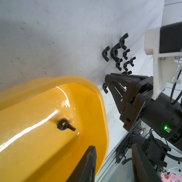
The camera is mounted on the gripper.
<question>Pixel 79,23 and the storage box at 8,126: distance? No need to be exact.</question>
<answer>151 mm.</answer>
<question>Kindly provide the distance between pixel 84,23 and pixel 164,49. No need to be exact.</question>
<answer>124 mm.</answer>
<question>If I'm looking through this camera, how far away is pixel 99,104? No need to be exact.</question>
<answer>130 mm.</answer>
